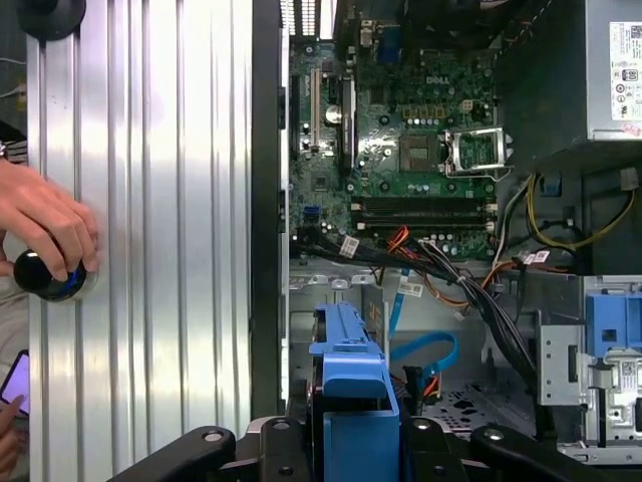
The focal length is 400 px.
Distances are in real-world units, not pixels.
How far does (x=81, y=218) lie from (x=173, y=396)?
0.226m

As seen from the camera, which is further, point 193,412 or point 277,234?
point 193,412

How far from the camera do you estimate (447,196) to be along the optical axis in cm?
44.7

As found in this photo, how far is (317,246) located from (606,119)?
262 mm

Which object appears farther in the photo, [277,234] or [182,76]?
[182,76]

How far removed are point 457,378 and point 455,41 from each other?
1.193ft

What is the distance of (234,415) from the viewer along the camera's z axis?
460mm

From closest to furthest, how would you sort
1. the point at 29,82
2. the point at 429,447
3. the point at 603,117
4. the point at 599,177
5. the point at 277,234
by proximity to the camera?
1. the point at 429,447
2. the point at 277,234
3. the point at 603,117
4. the point at 599,177
5. the point at 29,82

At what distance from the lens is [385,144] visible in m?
0.448

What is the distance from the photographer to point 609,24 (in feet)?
1.024

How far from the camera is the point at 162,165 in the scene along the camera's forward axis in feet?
1.510

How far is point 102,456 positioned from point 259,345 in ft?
1.040

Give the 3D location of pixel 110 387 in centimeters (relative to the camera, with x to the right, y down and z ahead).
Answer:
(-24.0, 16.4, 45.6)

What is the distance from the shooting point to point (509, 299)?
40.5cm

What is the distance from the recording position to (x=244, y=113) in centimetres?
46.6

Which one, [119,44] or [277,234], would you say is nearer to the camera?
[277,234]

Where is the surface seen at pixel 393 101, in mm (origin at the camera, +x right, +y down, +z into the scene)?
(85, -162, 448)

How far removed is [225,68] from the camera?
466mm

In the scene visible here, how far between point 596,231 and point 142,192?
1.689 ft

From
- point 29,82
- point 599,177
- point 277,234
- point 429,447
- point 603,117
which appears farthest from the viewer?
point 29,82

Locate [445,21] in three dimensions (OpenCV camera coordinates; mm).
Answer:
(118, -208, 367)

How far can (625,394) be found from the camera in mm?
303

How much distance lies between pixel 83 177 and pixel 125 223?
7.3 cm
